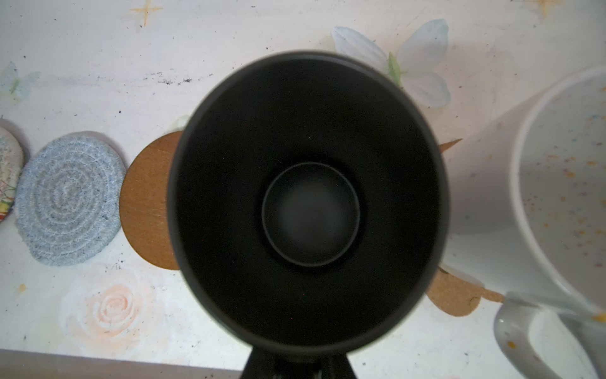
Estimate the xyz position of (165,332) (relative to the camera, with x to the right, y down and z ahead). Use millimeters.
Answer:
(-107, 100, 172)

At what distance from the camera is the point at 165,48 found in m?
0.208

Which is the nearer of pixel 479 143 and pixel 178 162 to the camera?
pixel 178 162

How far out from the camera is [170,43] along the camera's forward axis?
8.22 inches

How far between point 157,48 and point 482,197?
0.923ft

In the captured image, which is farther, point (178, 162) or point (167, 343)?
point (167, 343)

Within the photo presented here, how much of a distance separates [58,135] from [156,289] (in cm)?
17.1

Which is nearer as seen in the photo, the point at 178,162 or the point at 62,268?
the point at 178,162

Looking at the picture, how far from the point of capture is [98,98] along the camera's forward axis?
0.205 meters

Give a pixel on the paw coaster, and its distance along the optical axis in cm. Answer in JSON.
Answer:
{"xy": [455, 295], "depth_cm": 15.9}

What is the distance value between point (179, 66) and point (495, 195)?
25.5 cm

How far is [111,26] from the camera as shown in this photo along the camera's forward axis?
0.216 metres

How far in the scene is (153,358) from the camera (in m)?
0.170

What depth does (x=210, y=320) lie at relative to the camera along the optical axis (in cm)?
17.2

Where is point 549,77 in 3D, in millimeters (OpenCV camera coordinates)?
(216, -99, 182)

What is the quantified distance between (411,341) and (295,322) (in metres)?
0.135

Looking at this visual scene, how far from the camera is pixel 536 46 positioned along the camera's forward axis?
186 mm

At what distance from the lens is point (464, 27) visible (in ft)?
0.633
